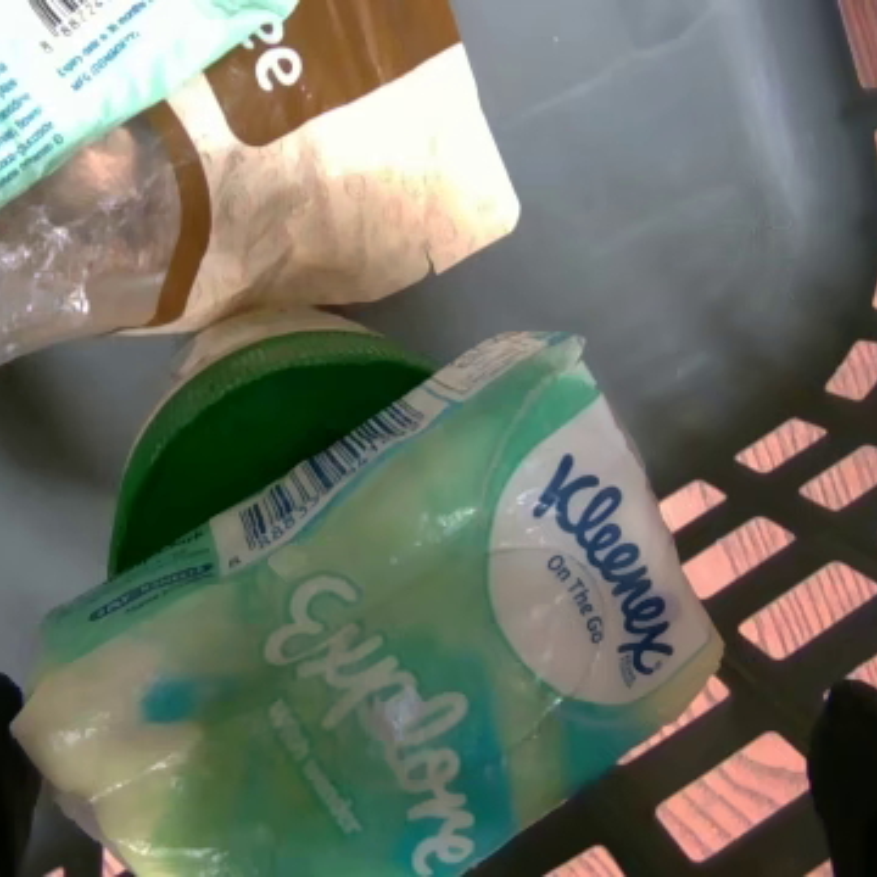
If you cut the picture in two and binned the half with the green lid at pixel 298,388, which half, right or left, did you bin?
left
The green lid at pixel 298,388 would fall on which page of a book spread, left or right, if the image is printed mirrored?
right
